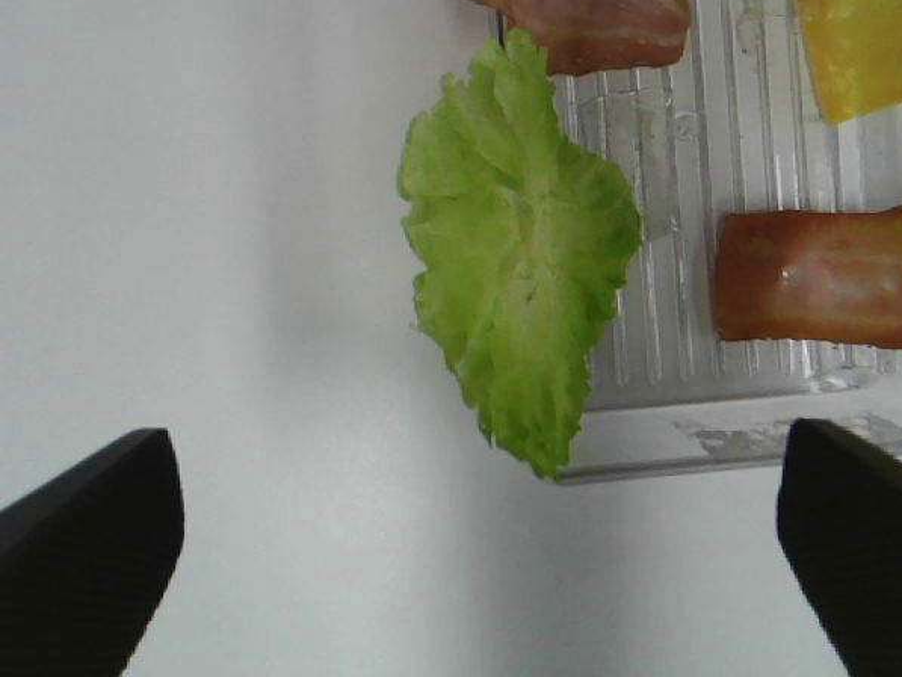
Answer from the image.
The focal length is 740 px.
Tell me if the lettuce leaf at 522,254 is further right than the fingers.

Yes.

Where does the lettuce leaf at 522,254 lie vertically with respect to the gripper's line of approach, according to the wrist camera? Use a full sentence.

In the gripper's frame, the lettuce leaf at 522,254 sits relative to its pointing line, up or down, at 1.1 cm up.

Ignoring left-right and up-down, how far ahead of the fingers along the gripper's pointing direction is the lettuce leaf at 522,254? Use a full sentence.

Measured along the approach axis, the fingertips are short of the lettuce leaf at 522,254 by 7.9 cm.

